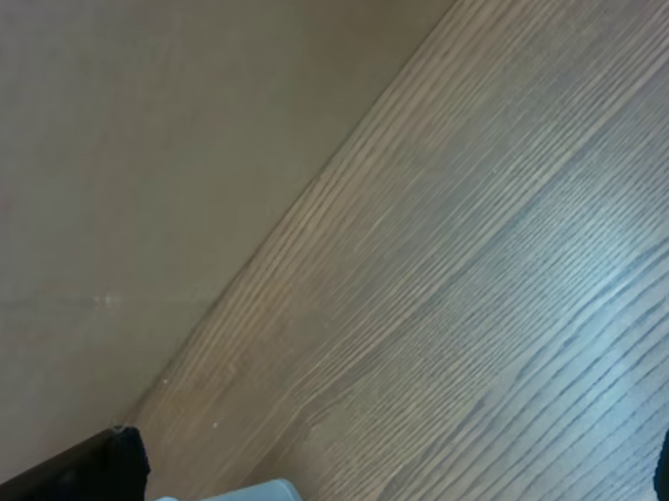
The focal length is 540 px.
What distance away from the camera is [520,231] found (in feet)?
1.314

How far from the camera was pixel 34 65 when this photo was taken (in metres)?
0.310

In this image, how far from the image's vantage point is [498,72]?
420 mm

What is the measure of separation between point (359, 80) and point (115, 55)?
0.653 feet

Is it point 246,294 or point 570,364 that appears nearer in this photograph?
point 570,364

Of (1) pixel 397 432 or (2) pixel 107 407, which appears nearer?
(1) pixel 397 432

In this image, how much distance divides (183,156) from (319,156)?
13.3cm

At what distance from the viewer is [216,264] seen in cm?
54.0

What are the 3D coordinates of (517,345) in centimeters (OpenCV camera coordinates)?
(13.9, 7.3, 39.5)

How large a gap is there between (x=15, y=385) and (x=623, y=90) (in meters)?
0.555

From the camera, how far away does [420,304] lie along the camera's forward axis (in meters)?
0.445

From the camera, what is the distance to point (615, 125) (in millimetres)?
365

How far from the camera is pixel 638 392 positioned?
0.343m

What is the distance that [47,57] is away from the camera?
0.310 metres

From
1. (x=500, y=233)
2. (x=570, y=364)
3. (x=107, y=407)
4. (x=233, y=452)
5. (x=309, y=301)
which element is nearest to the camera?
(x=570, y=364)

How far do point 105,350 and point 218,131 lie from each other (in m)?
0.258

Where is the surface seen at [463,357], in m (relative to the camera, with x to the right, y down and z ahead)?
(0.104, 0.086, 0.420)

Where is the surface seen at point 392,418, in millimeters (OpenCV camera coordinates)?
(50, 144, 453)

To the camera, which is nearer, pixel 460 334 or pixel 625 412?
pixel 625 412

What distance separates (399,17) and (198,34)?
16.7 cm

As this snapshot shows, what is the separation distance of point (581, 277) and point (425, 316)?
0.129 metres

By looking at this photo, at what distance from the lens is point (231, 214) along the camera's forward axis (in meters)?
0.495

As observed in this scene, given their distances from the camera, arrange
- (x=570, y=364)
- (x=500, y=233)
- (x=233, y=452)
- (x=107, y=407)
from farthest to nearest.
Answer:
(x=107, y=407)
(x=233, y=452)
(x=500, y=233)
(x=570, y=364)
